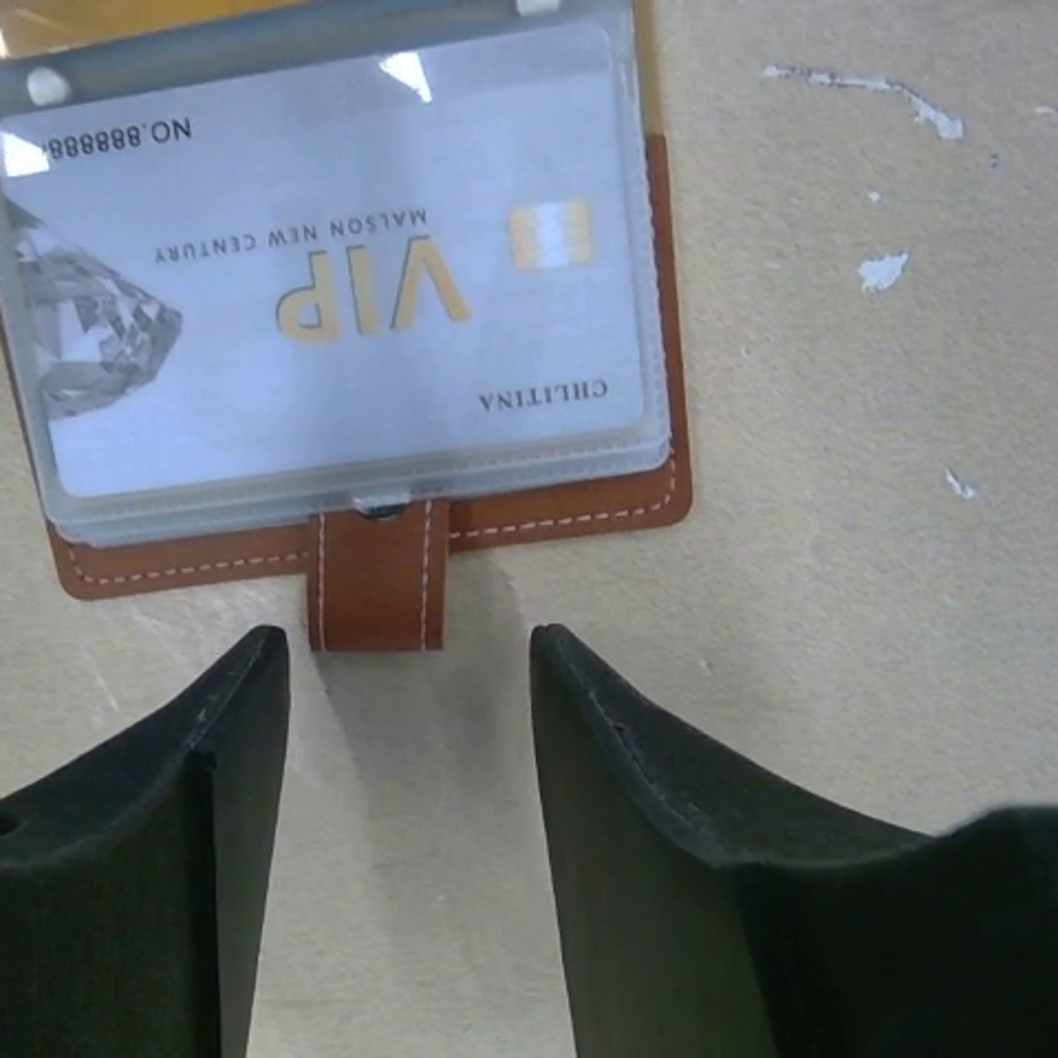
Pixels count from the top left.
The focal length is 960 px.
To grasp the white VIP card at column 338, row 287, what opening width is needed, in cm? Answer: 5.9 cm, roughly.
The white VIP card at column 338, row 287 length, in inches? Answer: It measures roughly 3.6 in.
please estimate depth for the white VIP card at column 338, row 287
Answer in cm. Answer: The white VIP card at column 338, row 287 sits about 13.7 cm away.
